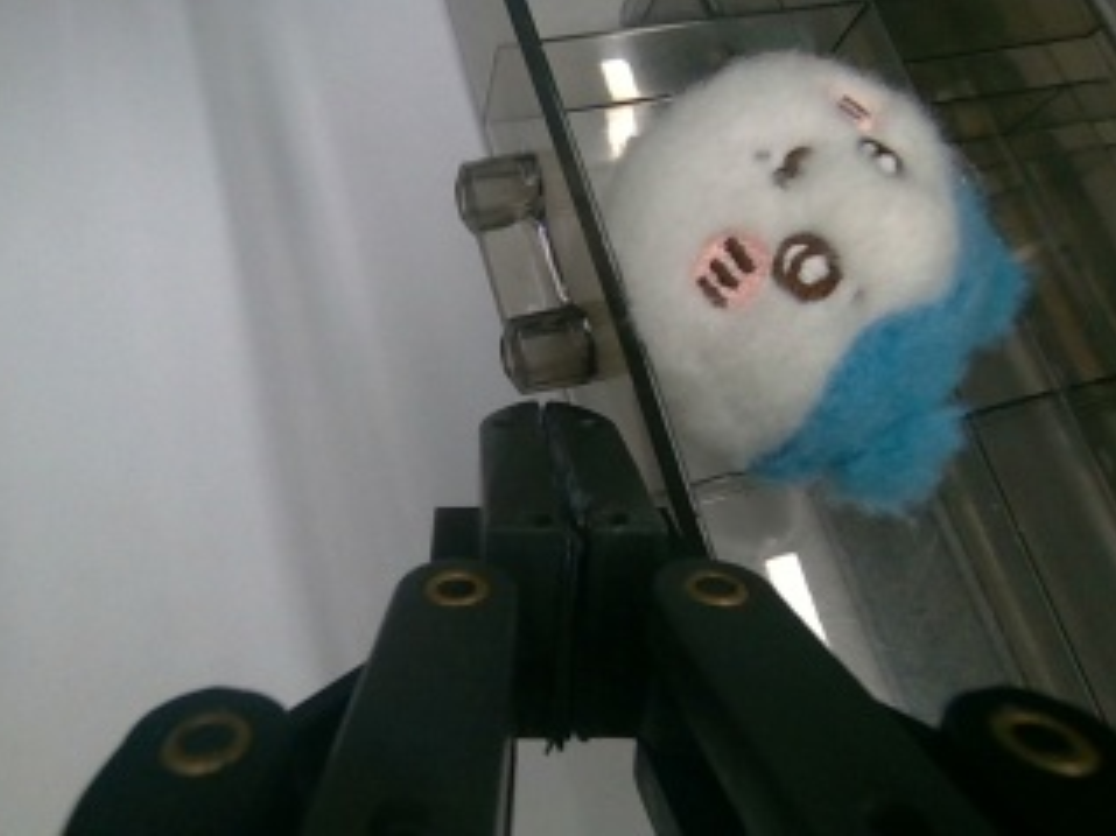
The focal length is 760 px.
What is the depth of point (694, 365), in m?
0.093
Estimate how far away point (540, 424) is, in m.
0.102
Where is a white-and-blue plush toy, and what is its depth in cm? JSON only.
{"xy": [827, 281], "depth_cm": 9.2}
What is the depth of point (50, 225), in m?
0.180
